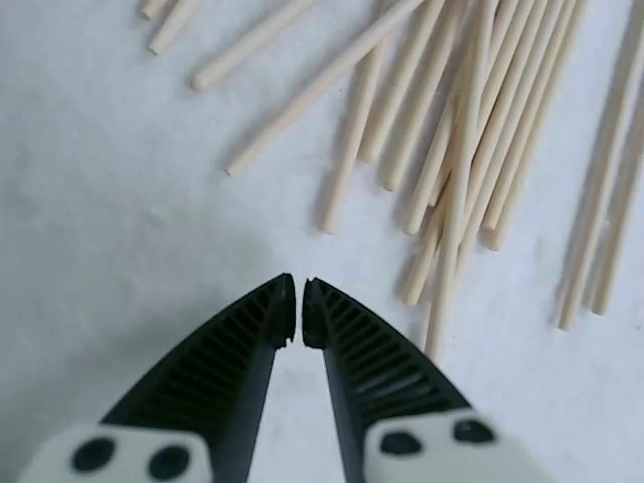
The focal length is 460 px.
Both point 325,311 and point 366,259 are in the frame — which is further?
point 366,259

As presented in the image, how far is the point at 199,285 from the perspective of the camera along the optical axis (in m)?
0.14

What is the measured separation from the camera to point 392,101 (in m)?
0.16

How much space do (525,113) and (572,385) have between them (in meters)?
0.12

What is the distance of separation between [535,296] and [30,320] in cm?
18.1

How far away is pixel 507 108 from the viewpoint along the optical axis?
0.580 ft

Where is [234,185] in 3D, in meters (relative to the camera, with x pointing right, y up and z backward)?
(-0.027, 0.016, -0.149)

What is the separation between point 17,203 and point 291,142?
83mm

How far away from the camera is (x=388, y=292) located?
16.6 cm

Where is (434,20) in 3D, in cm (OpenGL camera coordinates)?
(4.3, 7.9, -16.8)

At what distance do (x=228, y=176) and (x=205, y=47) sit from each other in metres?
0.04

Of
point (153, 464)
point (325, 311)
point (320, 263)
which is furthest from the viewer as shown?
point (320, 263)

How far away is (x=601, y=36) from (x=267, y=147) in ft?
0.52

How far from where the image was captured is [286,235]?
154mm

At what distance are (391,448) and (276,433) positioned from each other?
86mm

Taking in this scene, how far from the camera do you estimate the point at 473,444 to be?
7.6 centimetres

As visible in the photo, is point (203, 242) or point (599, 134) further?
point (599, 134)

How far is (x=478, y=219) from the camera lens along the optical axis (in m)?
0.17

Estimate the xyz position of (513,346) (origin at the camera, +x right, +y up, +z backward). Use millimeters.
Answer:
(79, -45, -185)

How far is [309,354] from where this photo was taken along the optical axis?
6.15 inches

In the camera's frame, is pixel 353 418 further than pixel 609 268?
No

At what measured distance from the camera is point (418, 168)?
171 mm

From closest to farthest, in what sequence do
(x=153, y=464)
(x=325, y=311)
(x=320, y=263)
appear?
(x=153, y=464)
(x=325, y=311)
(x=320, y=263)
